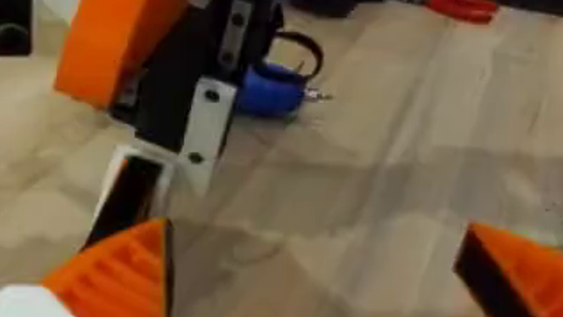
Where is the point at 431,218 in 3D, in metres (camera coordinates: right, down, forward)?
(0.110, 0.046, 0.511)

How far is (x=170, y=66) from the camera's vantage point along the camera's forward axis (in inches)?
11.73

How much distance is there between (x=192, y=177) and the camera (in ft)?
1.07

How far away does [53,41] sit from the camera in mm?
696

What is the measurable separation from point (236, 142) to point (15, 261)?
228 millimetres

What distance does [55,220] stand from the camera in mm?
441

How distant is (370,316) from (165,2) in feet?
0.87

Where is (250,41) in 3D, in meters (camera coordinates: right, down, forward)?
(-0.015, -0.052, 0.295)

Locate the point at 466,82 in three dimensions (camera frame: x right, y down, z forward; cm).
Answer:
(18.8, -7.7, 72.9)

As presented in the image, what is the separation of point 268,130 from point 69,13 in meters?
0.28

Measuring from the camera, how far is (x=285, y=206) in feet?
1.63

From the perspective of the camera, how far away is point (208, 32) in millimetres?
288

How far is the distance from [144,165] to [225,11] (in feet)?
0.28

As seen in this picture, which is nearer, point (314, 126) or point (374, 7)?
point (314, 126)

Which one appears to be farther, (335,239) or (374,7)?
(374,7)

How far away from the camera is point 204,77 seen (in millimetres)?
298

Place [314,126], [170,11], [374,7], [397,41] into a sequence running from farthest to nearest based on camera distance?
1. [374,7]
2. [397,41]
3. [314,126]
4. [170,11]

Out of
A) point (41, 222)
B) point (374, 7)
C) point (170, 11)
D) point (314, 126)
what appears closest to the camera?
point (170, 11)

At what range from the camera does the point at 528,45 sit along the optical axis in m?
0.84

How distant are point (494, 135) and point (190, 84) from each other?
41.1cm

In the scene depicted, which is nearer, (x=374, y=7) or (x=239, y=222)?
(x=239, y=222)

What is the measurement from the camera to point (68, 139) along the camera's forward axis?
53.3 cm

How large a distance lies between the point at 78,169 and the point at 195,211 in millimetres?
105
